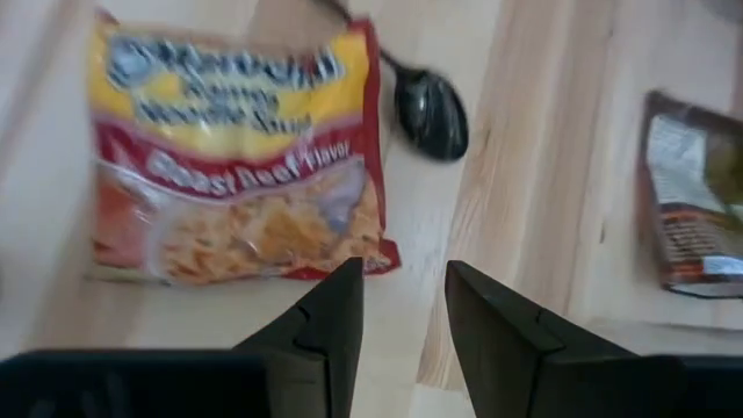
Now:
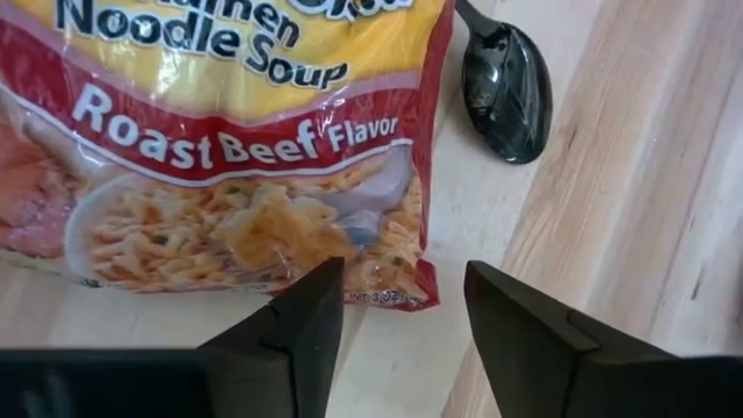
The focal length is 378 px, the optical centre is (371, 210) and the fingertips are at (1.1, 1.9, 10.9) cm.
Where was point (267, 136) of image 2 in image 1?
[268, 167]
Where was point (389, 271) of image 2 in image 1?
[360, 246]
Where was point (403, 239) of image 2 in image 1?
[367, 223]
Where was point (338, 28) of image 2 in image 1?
[302, 96]
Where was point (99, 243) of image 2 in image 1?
[168, 251]
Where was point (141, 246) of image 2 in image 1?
[195, 249]
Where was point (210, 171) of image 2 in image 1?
[236, 194]
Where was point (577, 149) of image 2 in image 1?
[493, 145]
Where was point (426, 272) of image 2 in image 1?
[388, 244]
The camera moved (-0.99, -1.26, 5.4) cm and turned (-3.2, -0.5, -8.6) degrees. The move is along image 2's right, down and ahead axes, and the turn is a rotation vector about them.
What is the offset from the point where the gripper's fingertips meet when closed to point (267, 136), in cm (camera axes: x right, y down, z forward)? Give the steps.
Match in image 1: (268, 167)
Lens distortion: small
Without the rotation = (268, 167) rotated by (3.2, 0.5, 8.6) degrees = (280, 131)
Disparity in x = 280 - 267 = 13 px
Pixels from centre = 280 - 371 = -91 px
Depth = (focal length * move right - pixels from centre * move ahead) / disparity = (378 * (-0.99) - (-91) * 5.4) / 13 = (-374.22 - (-491.4)) / 13 = 117.18 / 13 = 9.0 cm
Right of the camera = (x - centre x) * depth / focal length = (267 - 371) * 9.0 / 378 = -2.5 cm
Down from the camera = (y - centre y) * depth / focal length = (136 - 210) * 9.0 / 378 = -1.8 cm
Offset = (right, down, depth) - fingertips = (-2.5, -1.8, 9.0) - (1.1, 1.9, 10.9) = (-3.6, -3.7, -1.9) cm
Between the fingers? no
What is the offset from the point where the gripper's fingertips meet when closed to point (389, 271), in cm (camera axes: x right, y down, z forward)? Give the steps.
Match in image 1: (360, 246)
Lens distortion: small
Without the rotation = (360, 246) rotated by (3.2, 0.5, 8.6) degrees = (360, 223)
Disparity in y = 223 - 271 = -48 px
Pixels from centre = 223 - 210 = 13 px
Depth = (focal length * move down - pixels from centre * move ahead) / disparity = (378 * (-1.26) - 13 * 5.4) / (-48) = (-476.28 - 70.2) / (-48) = -546.48 / (-48) = 11.4 cm
Right of the camera = (x - centre x) * depth / focal length = (389 - 371) * 11.4 / 378 = 0.5 cm
Down from the camera = (y - centre y) * depth / focal length = (271 - 210) * 11.4 / 378 = 1.8 cm
Offset = (right, down, depth) - fingertips = (0.5, 1.8, 11.4) - (1.1, 1.9, 10.9) = (-0.6, -0.1, 0.5) cm
Between the fingers? yes
